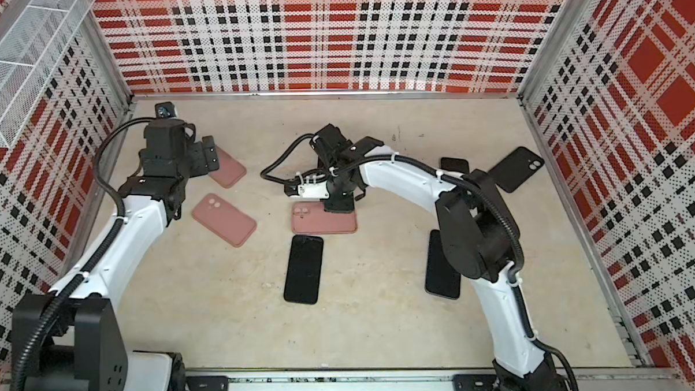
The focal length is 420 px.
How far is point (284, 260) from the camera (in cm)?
91.9
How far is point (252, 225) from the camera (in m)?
0.970
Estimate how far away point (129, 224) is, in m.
0.539
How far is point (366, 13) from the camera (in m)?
1.086
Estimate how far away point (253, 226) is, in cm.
96.8
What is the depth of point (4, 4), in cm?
79.2
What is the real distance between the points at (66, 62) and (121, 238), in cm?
66.1
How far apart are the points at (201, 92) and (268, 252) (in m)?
0.570
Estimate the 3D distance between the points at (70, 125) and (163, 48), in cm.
31.0
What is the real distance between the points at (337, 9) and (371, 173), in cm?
53.5
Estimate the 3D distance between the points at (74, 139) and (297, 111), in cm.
57.0
